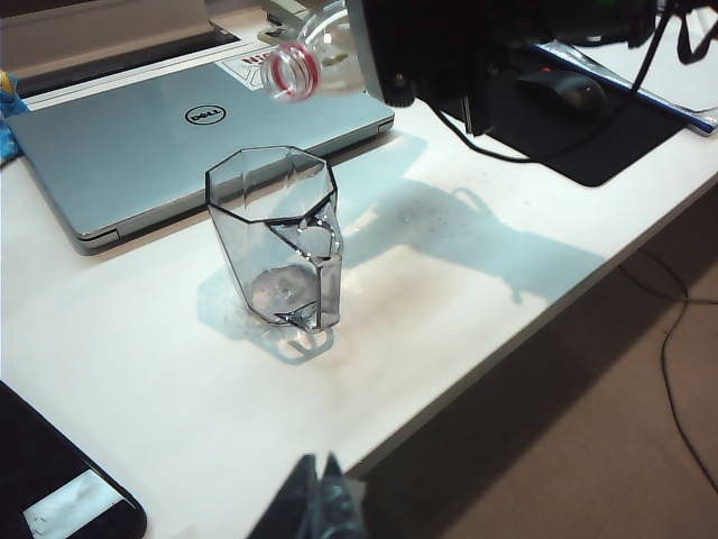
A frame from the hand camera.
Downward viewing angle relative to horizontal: 45 degrees
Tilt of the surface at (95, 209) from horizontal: 1 degree
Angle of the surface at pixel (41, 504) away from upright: 89 degrees
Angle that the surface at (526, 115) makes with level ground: 0 degrees
